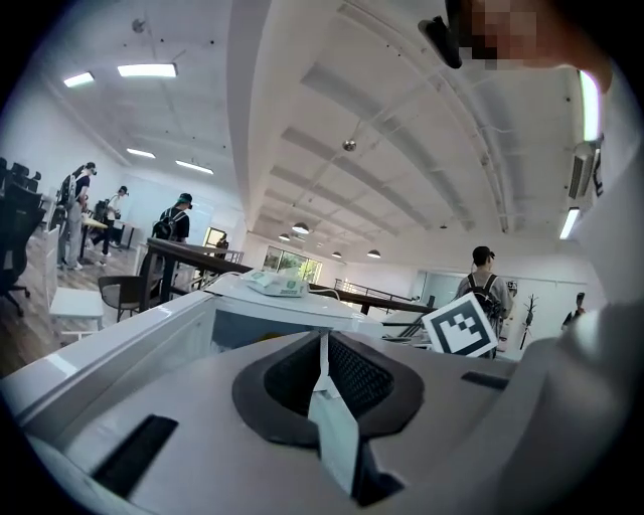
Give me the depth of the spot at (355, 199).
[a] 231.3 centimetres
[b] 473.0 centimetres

[b]

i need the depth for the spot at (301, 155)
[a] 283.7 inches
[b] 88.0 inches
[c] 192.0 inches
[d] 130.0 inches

[d]

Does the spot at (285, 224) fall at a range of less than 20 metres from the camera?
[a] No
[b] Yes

[b]

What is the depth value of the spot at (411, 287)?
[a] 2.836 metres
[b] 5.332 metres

[b]

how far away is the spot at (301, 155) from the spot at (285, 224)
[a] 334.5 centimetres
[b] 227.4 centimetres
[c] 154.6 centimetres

[a]

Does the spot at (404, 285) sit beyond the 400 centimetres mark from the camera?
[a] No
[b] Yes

[b]

